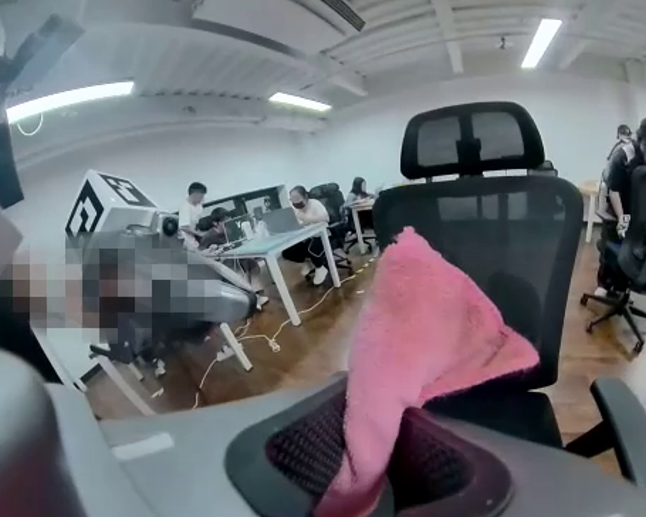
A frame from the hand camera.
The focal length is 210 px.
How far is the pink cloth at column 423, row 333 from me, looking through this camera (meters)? That's 0.084 m.
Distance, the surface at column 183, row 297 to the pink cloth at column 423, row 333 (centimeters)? Around 17.9 cm.
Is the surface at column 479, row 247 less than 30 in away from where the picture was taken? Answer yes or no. Yes.
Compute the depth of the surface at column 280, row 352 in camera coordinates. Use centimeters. It's about 156.5 cm away.
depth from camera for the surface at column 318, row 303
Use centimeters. It's roughly 212.8 cm from the lens.
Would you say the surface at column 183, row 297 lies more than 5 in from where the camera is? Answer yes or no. Yes.
